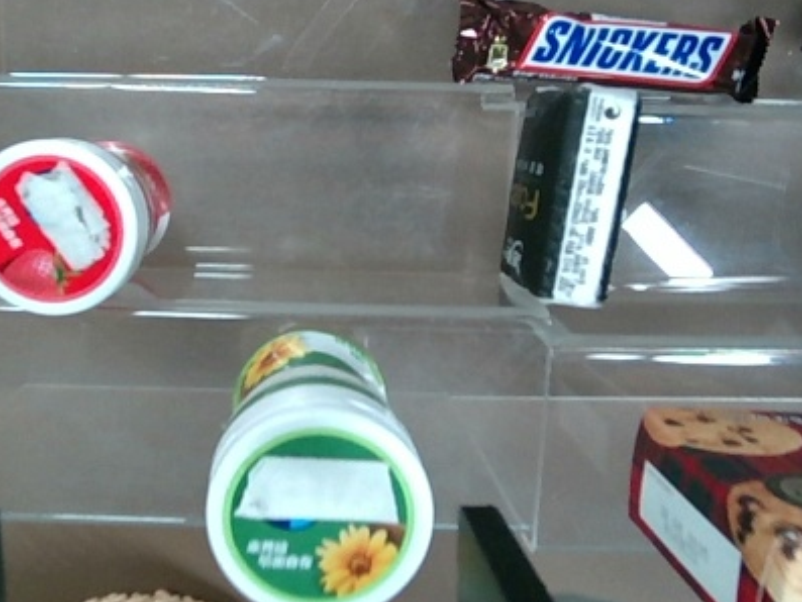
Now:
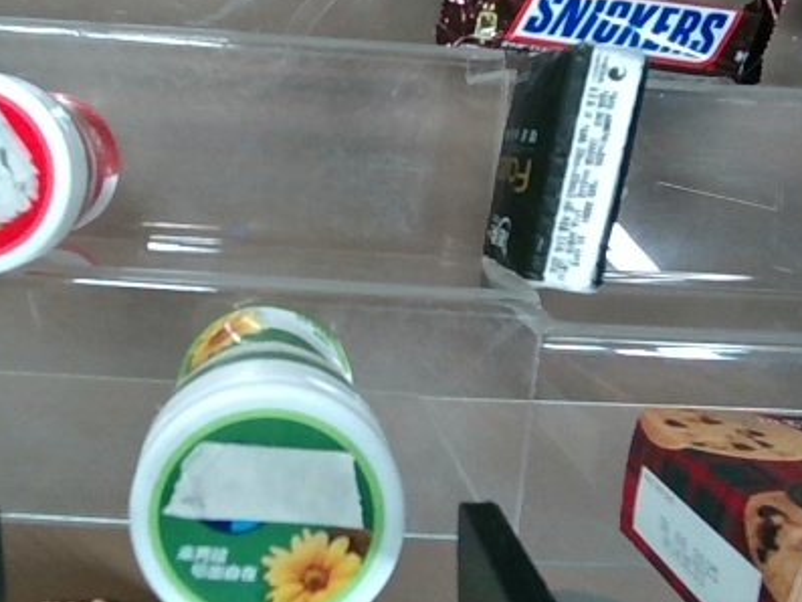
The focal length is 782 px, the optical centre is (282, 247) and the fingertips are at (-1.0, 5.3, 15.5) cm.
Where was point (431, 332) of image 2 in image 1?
[453, 347]
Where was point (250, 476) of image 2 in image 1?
[304, 483]
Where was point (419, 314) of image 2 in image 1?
[442, 332]
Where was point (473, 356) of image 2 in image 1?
[492, 366]
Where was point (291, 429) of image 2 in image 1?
[336, 443]
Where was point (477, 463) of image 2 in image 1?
[500, 459]
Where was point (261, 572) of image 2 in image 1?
[315, 561]
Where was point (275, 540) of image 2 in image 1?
[326, 534]
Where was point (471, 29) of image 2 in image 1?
[484, 60]
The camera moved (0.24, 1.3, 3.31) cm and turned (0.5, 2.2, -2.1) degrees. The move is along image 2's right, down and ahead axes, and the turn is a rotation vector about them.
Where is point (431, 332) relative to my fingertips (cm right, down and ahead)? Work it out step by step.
Match in image 1: (453, 347)
Lens distortion: small
With the camera's turn undone = (453, 347) rotated by (-0.5, -2.2, 2.1) degrees = (418, 359)
Shift in y = 359 - 332 = 27 px
Pixels from centre = 359 - 247 = 112 px
Depth = (focal length · move down - pixels from centre · move ahead) / shift = (782 · 1.3 - 112 · 3.31) / 27 = (1016.6 - 370.72) / 27 = 645.88 / 27 = 23.9 cm
Right of the camera = (x - centre x) · depth / focal length = (431 - 282) · 23.9 / 782 = 4.6 cm
Down from the camera = (y - centre y) · depth / focal length = (332 - 247) · 23.9 / 782 = 2.6 cm
Offset = (right, down, depth) - fingertips = (4.6, 2.6, 23.9) - (-1.0, 5.3, 15.5) = (5.6, -2.7, 8.4) cm
Between the fingers? no
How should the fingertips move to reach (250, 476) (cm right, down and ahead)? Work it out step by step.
Match in image 1: (304, 483)
Lens distortion: small, but the parallax is too slight for a reliable depth
Estimated depth ≈ 15.0 cm
Right of the camera = (x - centre x) · depth / focal length = (250 - 282) · 15.0 / 782 = -0.6 cm
Down from the camera = (y - centre y) · depth / focal length = (476 - 247) · 15.0 / 782 = 4.4 cm
Offset = (right, down, depth) - fingertips = (-0.6, 4.4, 15.0) - (-1.0, 5.3, 15.5) = (0.4, -0.9, -0.5) cm
Between the fingers? yes
